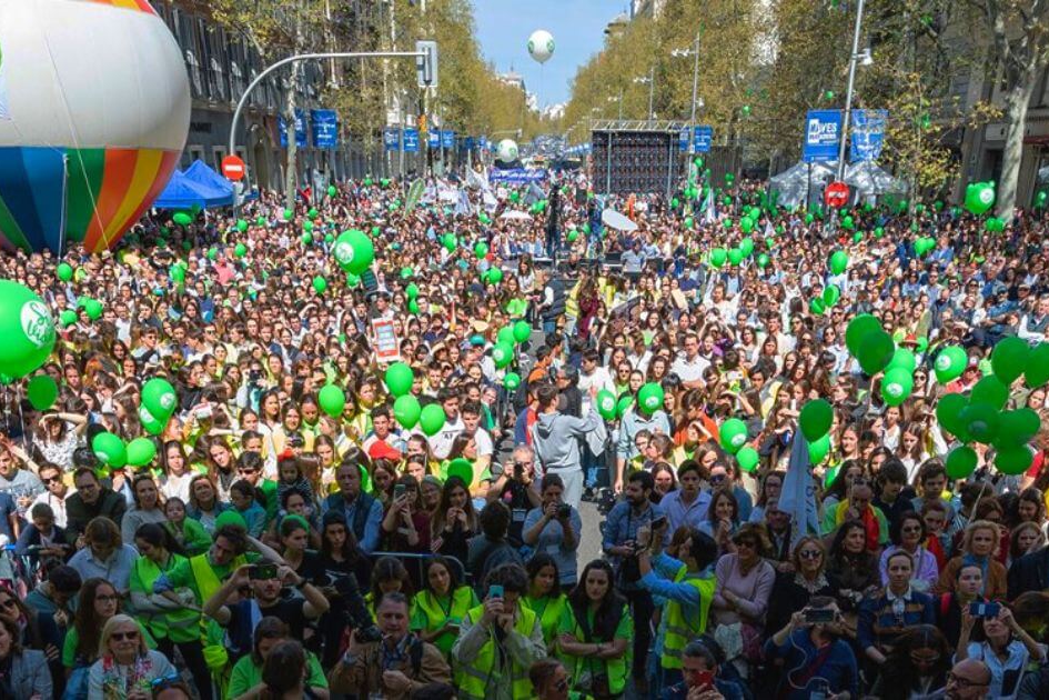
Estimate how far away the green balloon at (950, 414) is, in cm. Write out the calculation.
Edge pixels: (957, 392), (947, 432)
True size ≈ 27.7 cm
Size in pixels = √((957 - 947)² + (432 - 392)²) = 41 px
Focal length ≈ 810 px
Depth = focal length · true size / size in pixels = 810 · 27.7 / 41 = 547.2 cm
